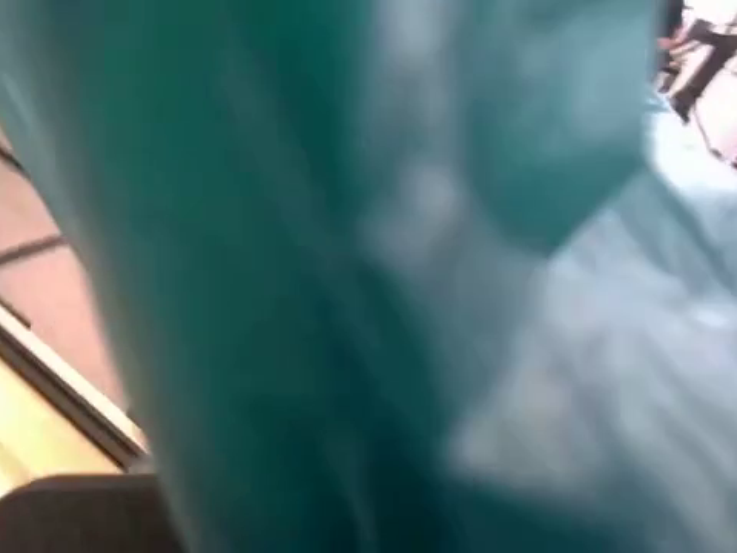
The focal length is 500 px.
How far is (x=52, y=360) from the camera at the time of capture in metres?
0.507

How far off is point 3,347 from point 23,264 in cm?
145.1

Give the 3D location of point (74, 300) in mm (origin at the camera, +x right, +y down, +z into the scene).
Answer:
(-1015, 82, 1627)

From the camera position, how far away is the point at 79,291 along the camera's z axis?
167.2 centimetres

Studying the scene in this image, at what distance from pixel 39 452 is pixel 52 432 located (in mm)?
23

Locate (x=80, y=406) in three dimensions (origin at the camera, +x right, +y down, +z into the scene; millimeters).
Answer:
(-292, 132, 478)

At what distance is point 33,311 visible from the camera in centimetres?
153.5

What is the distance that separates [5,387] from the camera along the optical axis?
47.3 centimetres

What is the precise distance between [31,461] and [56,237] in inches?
67.56

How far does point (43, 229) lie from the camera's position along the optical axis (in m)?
1.853

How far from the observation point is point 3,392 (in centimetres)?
47.0

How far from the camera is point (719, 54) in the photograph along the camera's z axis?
2.103 meters

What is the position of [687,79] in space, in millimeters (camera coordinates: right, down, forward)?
(1290, -803, 2122)

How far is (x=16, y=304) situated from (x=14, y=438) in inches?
54.05

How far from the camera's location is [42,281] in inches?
64.76

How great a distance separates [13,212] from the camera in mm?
1867
